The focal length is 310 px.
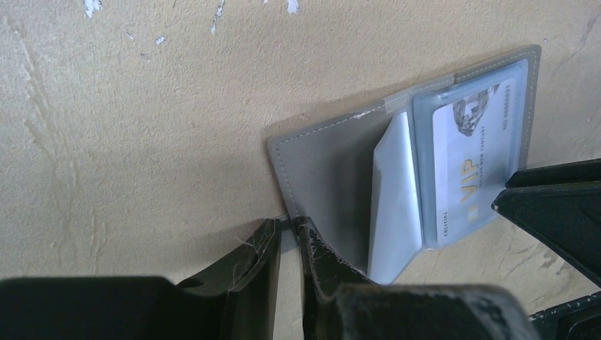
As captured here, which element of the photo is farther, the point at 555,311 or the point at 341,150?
the point at 555,311

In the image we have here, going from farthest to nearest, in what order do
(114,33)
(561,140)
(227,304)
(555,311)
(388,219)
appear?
(555,311)
(561,140)
(388,219)
(114,33)
(227,304)

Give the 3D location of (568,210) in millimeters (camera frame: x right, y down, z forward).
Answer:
(120, 17, 137)

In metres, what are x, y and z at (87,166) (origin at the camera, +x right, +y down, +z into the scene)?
(-0.084, -0.002, 0.117)

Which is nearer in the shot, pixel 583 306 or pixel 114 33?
pixel 114 33

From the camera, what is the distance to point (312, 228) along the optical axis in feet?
0.41

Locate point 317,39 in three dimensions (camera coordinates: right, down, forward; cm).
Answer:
(0.5, -5.7, 13.1)

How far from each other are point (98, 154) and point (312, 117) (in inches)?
3.49

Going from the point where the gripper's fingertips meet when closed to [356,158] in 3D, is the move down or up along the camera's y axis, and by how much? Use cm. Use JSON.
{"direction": "up", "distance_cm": 3.2}

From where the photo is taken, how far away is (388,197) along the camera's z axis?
16.1 centimetres

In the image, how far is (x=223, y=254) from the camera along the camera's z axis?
0.488ft

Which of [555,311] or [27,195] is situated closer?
[27,195]

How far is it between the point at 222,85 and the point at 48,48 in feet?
0.19

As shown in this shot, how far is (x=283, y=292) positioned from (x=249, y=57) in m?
0.12

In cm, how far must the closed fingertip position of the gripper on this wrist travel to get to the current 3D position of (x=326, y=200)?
2.3

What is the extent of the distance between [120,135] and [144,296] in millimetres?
105

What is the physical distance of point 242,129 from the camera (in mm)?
132

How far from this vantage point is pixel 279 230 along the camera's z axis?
135 millimetres

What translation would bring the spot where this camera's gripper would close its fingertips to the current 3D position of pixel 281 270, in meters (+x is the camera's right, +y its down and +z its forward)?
(-0.005, 0.027, 0.015)

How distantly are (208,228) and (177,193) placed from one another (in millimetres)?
22

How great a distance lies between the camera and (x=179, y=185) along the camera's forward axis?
0.429ft

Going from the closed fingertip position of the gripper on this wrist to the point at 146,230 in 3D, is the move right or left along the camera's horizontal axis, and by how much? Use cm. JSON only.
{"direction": "left", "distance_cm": 6.2}

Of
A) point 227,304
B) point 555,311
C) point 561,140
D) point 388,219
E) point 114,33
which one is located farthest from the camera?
point 555,311

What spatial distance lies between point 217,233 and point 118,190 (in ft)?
0.15

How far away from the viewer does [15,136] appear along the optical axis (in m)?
0.11

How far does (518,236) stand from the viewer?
228 mm

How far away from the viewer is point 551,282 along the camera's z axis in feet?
0.88
